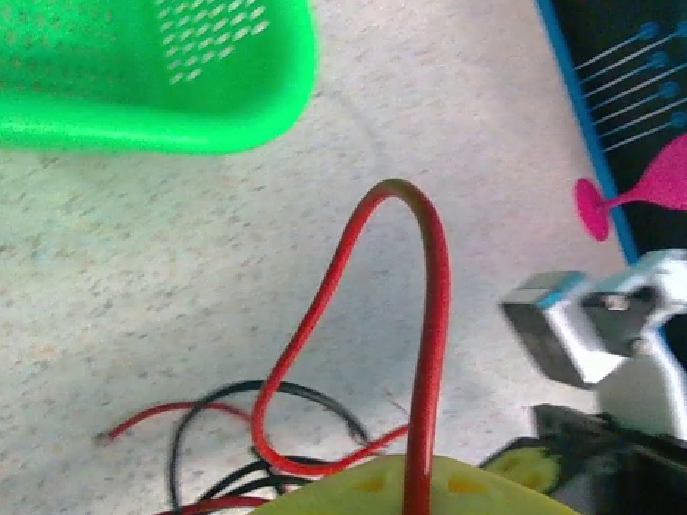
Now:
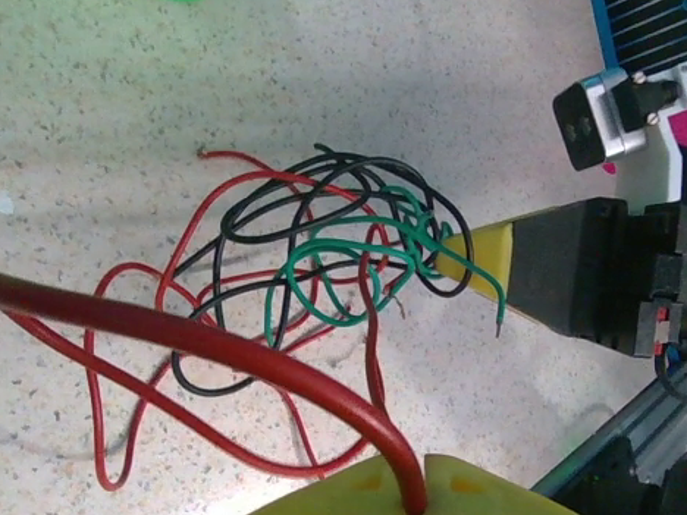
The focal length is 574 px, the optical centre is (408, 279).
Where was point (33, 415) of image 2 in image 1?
out of view
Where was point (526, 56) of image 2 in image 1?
[501, 136]
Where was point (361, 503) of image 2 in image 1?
on the gripper
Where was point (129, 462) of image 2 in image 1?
out of view
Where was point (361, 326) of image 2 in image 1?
hidden
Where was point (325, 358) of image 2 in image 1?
out of view
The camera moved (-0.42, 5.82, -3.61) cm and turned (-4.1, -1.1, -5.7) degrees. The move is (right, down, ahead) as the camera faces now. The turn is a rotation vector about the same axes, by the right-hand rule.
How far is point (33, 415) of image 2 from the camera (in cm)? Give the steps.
Same point in image 1: out of view, so can't triangulate
Depth by eye ≈ 24.3 cm
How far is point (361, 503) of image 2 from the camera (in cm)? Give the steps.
Same point in image 1: it moves with the camera, so can't triangulate
Depth by eye ≈ 7.5 cm
